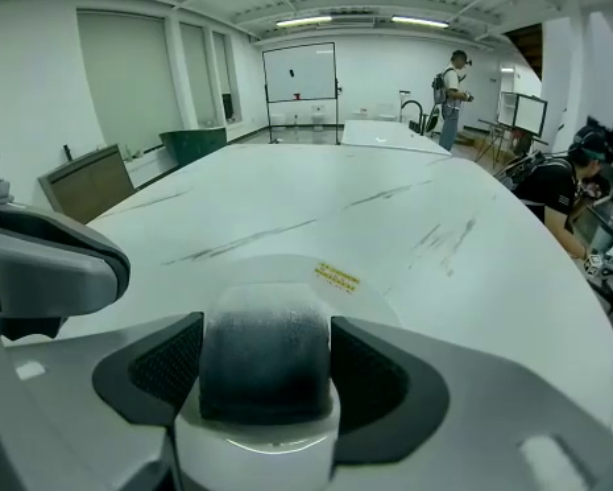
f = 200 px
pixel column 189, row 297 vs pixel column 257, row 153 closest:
pixel column 189, row 297
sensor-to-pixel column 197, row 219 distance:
0.23 metres
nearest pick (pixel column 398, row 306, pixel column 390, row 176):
pixel column 398, row 306
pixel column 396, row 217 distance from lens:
0.23 metres
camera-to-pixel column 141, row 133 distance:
1.94 metres
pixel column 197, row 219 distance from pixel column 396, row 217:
0.25 metres
